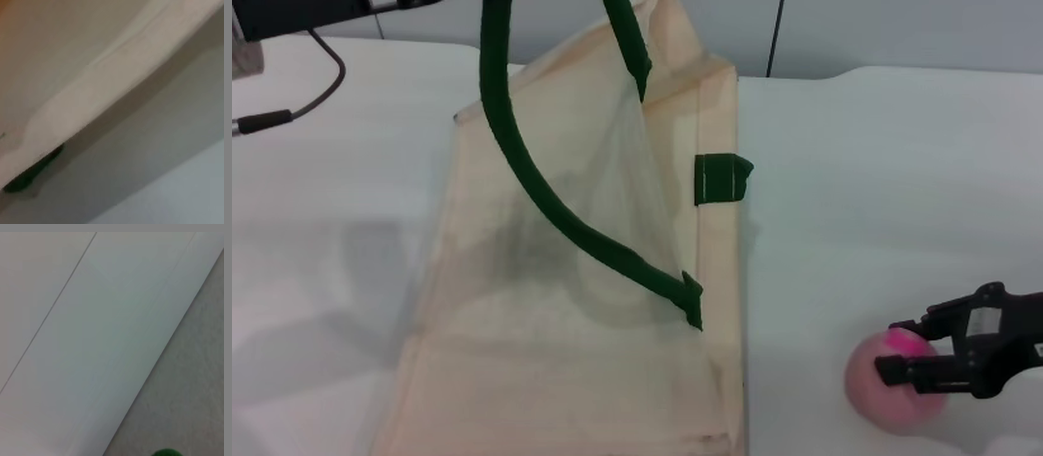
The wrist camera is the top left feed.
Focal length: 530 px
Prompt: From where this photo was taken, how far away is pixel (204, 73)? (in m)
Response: About 0.300 meters

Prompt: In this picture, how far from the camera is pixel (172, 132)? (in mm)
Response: About 283 millimeters

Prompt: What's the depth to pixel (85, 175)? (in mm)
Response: About 282 millimeters

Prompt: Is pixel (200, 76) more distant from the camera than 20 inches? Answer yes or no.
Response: No

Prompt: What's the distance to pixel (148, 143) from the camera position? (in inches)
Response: About 11.1 inches

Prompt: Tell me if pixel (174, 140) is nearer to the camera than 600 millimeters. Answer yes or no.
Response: Yes

